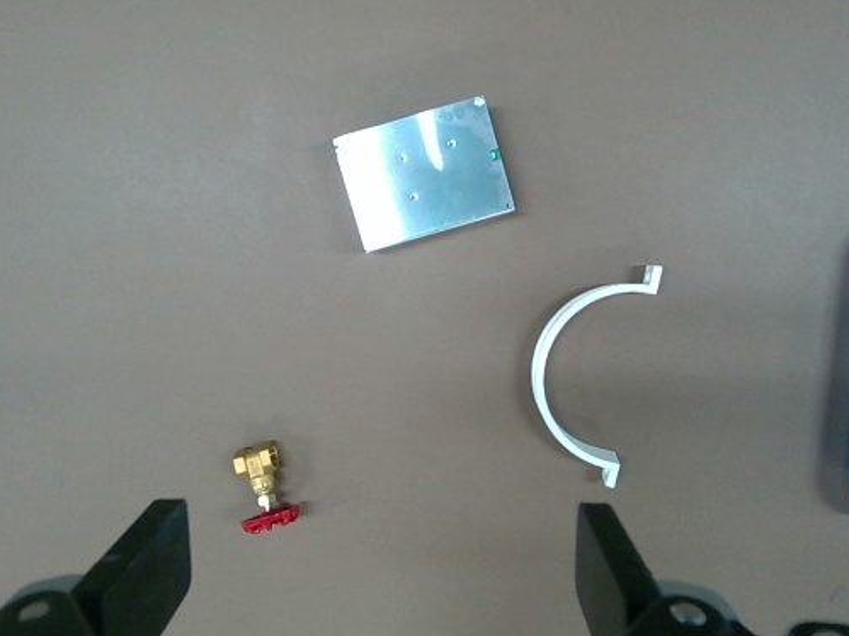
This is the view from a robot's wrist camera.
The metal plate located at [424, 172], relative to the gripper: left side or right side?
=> Pretty sure it's right.
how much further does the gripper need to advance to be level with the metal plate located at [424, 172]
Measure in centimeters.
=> Around 39.5 cm forward.
